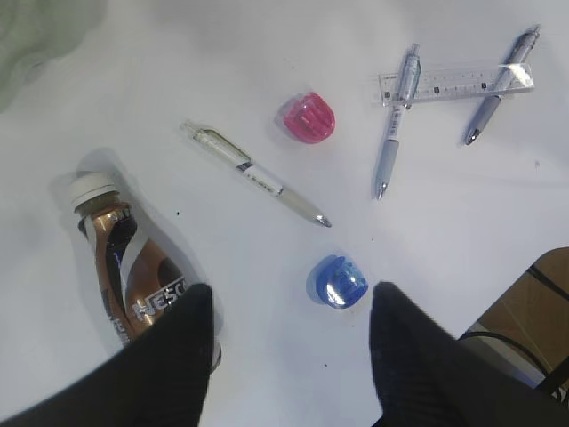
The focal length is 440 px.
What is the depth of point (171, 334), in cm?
8.9
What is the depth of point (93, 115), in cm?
34.4
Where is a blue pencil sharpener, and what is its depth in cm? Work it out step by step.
Location: (338, 280)
Endpoints: (321, 267), (359, 299)
Size in the image = sqrt((359 - 321)**2 + (299 - 267)**2) = 50 px
True size ~ 4.1 cm
Distance = focal length * true size / size in the image = 440 * 4.1 / 50 = 36.1 cm
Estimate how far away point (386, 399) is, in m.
0.107
